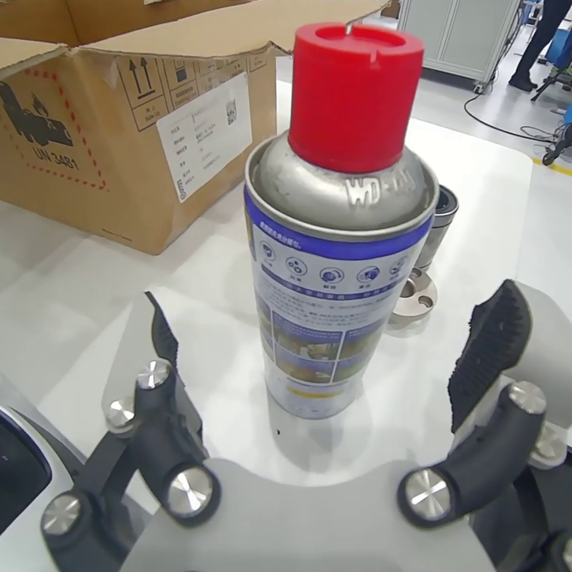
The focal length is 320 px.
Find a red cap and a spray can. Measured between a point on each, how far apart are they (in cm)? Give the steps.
Red cap: pixel (355, 80), depth ≈ 7.1 cm
Spray can: pixel (341, 203), depth ≈ 8.8 cm
Offset in the image plane ≈ 2.5 cm
Depth offset = 8.8 − 7.1 = 1.7 cm
Total distance = √(offset in the image plane² + depth offset²) = √(2.5² + 1.7²) = 3.0 cm
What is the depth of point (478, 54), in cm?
263.6
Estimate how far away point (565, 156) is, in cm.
203.9
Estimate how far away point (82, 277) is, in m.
0.263
